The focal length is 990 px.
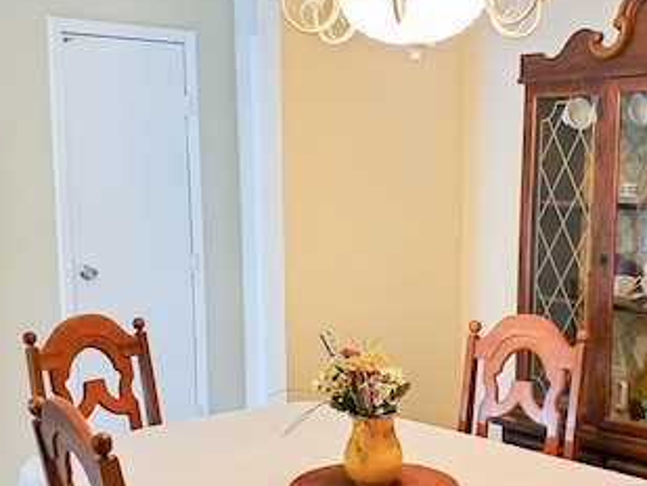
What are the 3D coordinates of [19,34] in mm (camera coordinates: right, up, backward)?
(-1223, 837, -4224)

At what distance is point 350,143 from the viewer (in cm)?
359

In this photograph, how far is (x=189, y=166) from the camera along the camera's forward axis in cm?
469

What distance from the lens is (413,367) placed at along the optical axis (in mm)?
3906

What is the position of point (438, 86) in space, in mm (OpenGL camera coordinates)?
(449, 601, -3885)

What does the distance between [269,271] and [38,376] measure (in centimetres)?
99

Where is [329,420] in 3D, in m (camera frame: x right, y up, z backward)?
(0.02, -0.51, -2.83)

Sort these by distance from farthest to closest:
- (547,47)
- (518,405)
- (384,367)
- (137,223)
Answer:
(137,223)
(547,47)
(518,405)
(384,367)

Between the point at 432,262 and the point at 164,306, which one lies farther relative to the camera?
the point at 164,306

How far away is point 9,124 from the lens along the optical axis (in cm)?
421

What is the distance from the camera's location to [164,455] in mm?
2511

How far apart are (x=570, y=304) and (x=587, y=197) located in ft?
1.17

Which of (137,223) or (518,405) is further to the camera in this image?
(137,223)

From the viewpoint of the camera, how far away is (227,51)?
15.6ft

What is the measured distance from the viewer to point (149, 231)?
4.60 m

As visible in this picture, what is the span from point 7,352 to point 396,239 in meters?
1.73

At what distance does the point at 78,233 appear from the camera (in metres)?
4.41

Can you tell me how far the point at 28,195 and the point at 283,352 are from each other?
147 centimetres

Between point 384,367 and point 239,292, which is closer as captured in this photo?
point 384,367

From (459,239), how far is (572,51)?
1135 millimetres

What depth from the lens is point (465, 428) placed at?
2883 millimetres

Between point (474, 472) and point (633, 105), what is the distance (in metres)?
1.28

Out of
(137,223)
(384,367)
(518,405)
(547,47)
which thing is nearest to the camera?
(384,367)
